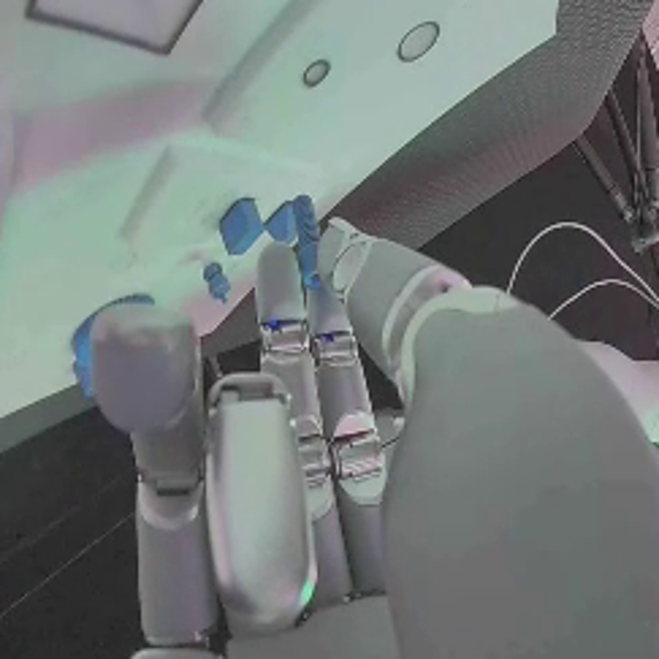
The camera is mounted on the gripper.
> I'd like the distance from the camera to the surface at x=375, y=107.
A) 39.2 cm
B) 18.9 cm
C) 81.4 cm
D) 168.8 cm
B) 18.9 cm
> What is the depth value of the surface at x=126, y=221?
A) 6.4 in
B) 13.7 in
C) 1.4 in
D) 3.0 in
A) 6.4 in
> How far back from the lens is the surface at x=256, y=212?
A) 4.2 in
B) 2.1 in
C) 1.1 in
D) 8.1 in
D) 8.1 in
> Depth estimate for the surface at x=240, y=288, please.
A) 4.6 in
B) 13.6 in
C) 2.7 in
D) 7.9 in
B) 13.6 in
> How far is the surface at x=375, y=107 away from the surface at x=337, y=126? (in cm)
2.3 cm.
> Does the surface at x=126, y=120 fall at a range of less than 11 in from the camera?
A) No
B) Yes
B) Yes
